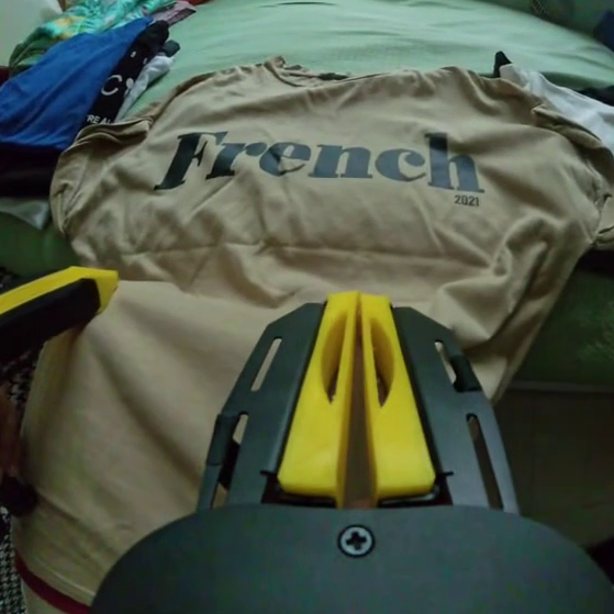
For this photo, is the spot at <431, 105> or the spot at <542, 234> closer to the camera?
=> That's the spot at <542, 234>.
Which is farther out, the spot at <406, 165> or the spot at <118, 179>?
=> The spot at <118, 179> lies farther out.
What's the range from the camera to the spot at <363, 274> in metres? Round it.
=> 0.27 metres or so.
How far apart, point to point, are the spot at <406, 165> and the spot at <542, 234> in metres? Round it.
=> It comes to 0.16 metres.
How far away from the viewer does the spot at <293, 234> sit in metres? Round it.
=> It's about 0.29 metres away.
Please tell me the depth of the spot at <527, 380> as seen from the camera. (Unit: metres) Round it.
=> Looks like 0.25 metres.
